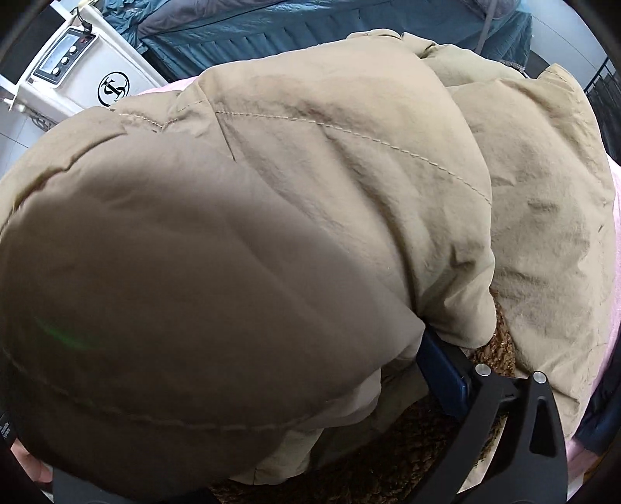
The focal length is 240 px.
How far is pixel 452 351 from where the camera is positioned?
0.082 meters

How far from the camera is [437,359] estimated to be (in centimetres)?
8.2

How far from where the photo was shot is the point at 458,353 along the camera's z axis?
80 mm

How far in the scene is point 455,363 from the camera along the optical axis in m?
0.074
